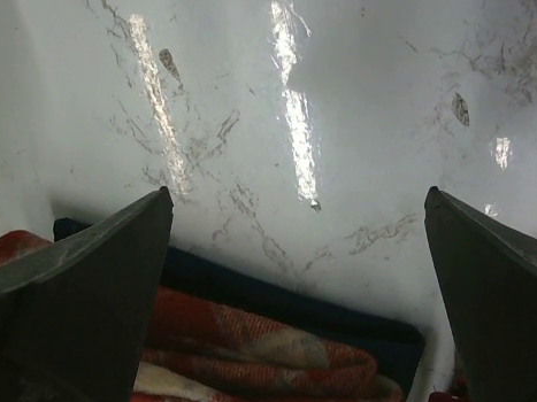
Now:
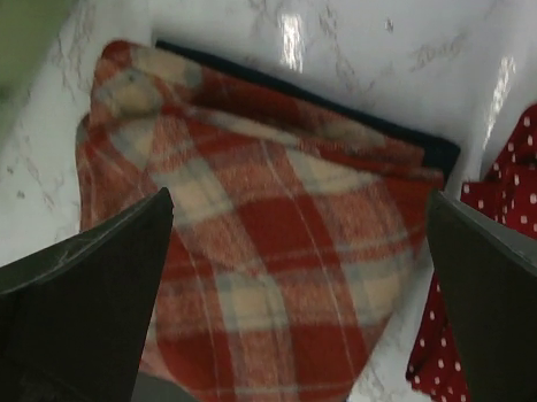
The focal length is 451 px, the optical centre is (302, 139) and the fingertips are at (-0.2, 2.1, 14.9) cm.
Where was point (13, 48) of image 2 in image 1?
out of view
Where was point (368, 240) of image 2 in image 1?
out of view
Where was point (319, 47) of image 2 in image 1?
[238, 225]
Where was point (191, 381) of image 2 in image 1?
out of view
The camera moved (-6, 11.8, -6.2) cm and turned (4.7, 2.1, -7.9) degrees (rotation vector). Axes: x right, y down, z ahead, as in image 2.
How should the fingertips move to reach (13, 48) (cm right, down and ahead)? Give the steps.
Match in image 1: out of view, so can't triangulate
Depth ~ 28.2 cm
Right of the camera ~ -18.3 cm
Down from the camera ~ -5.7 cm
From the fingertips = (right, down, depth) - fingertips = (-18.3, -5.7, 28.2) - (-0.2, 2.1, 14.9) = (-18.1, -7.8, 13.3) cm
Would the fingertips close on that exact spot? no
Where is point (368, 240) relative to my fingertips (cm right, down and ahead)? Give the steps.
Match in image 1: out of view, so can't triangulate
Depth ~ 25.7 cm
Right of the camera = (x - centre x) * depth / focal length = (368 - 302) * 25.7 / 451 = 3.8 cm
Down from the camera = (y - centre y) * depth / focal length = (240 - 139) * 25.7 / 451 = 5.8 cm
From the fingertips = (right, down, depth) - fingertips = (3.8, 5.8, 25.7) - (-0.2, 2.1, 14.9) = (4.0, 3.7, 10.8) cm
Would the fingertips close on that exact spot? no
